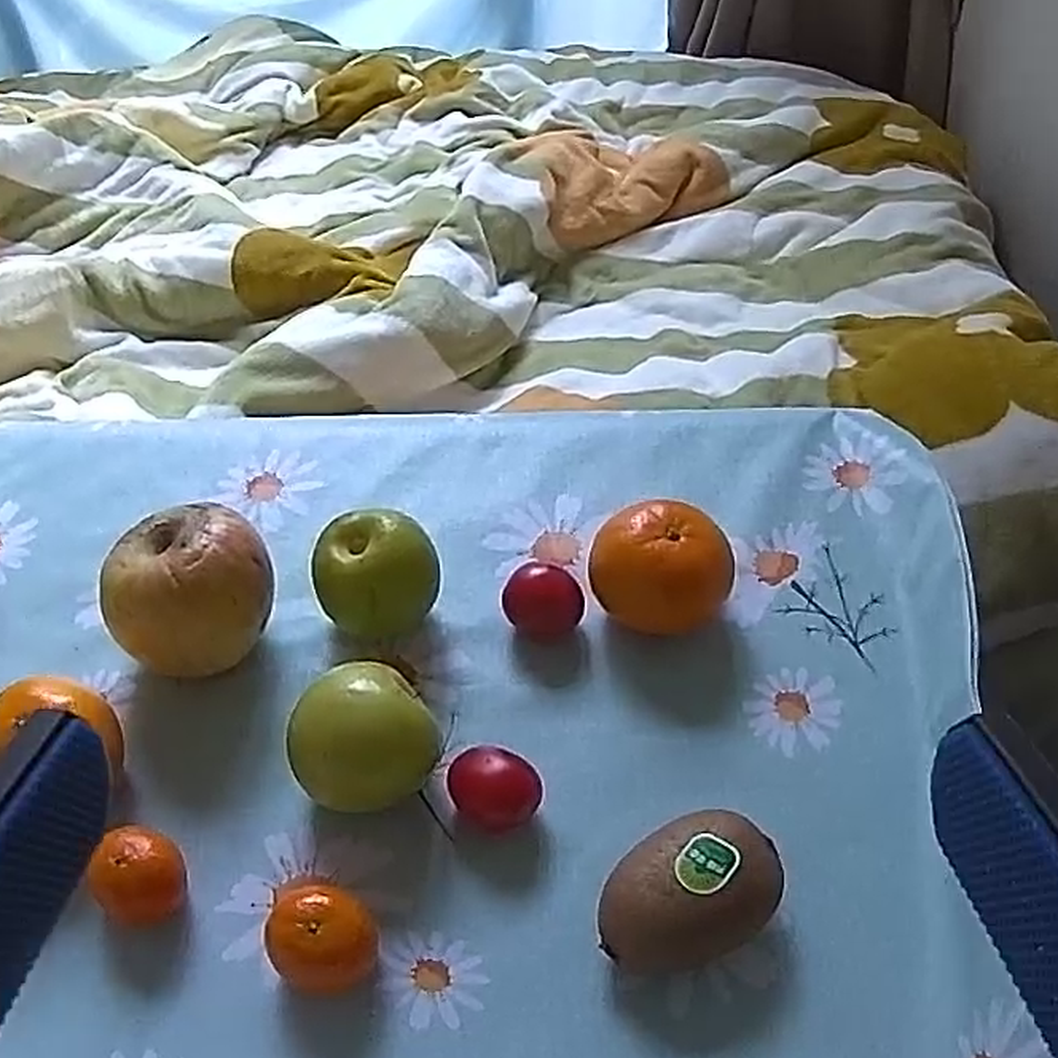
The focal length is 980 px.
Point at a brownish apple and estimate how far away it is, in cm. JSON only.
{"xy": [187, 587], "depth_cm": 35.3}
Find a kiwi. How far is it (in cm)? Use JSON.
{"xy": [692, 889], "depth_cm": 28.5}
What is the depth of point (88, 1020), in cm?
28.0
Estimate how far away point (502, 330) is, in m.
0.838
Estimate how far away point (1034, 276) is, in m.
1.107
